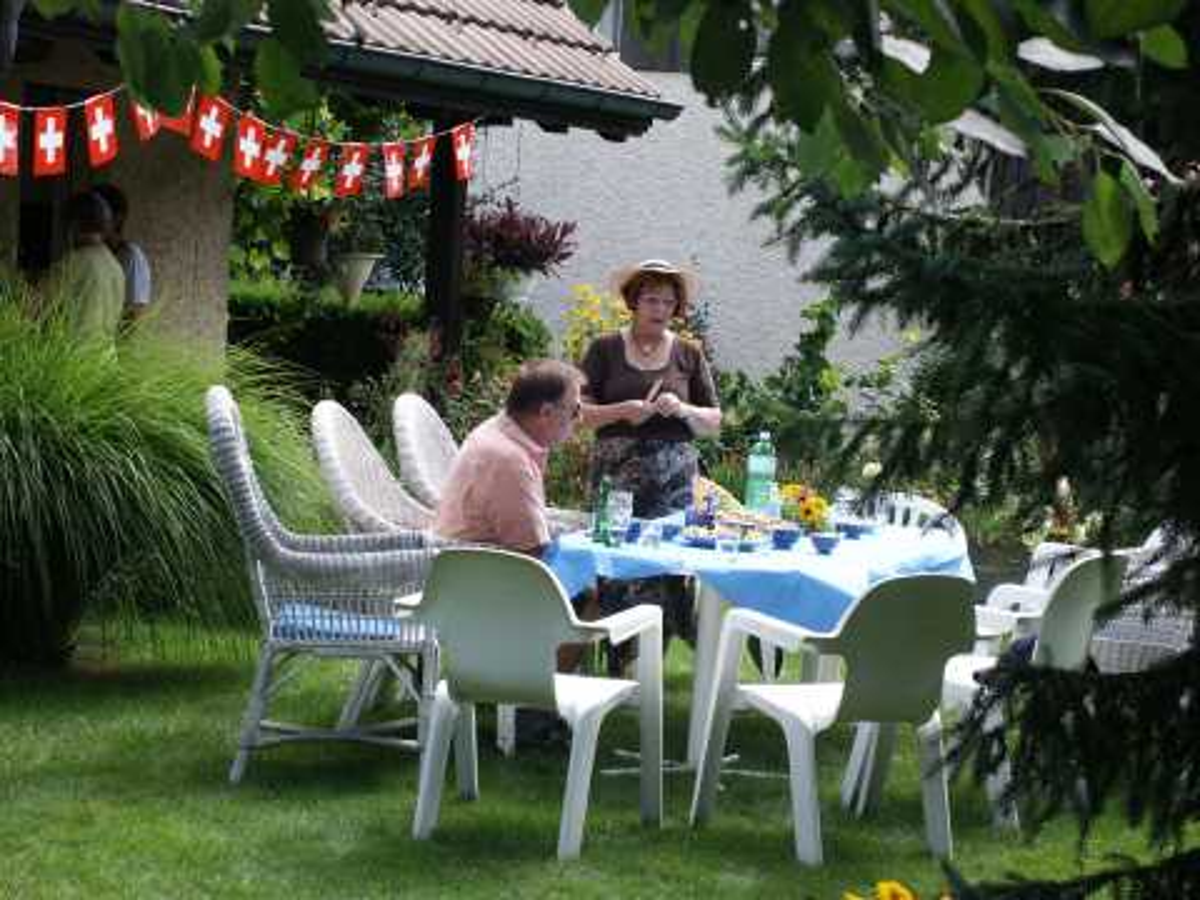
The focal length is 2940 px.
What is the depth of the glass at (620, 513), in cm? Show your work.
Endpoints: (618, 490), (618, 542)
Real span ≈ 16.6 cm
Span in the image = 542 - 490 = 52 px
Depth = focal length · real span / span in the image = 2940 · 16.6 / 52 = 938.5 cm
